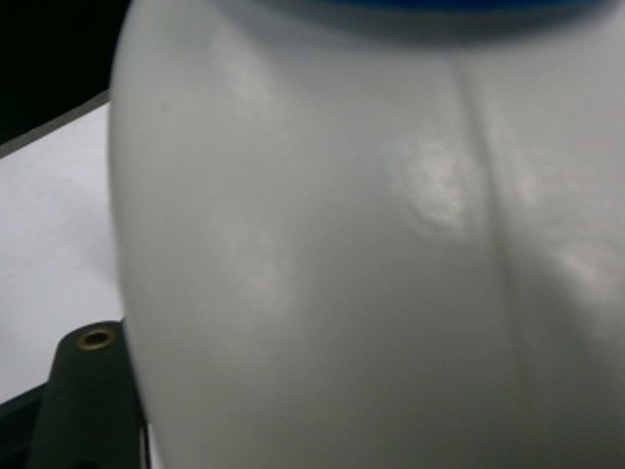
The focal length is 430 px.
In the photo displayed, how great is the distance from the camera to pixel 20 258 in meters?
0.377

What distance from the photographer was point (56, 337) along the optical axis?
1.090 feet

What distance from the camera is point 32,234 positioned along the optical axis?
0.395 meters

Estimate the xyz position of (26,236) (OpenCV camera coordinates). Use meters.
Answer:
(-0.272, 0.002, 0.393)

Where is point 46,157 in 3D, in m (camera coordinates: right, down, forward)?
(-0.300, -0.087, 0.466)

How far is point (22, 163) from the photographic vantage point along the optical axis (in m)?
0.456

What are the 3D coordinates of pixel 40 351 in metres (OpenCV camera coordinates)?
(-0.213, 0.091, 0.323)

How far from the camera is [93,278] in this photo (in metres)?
0.370

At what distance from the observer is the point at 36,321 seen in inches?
13.33

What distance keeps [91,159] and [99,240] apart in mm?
126

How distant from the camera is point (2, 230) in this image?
395 millimetres

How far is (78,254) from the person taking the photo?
1.263ft

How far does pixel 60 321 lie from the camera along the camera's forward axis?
1.118 ft
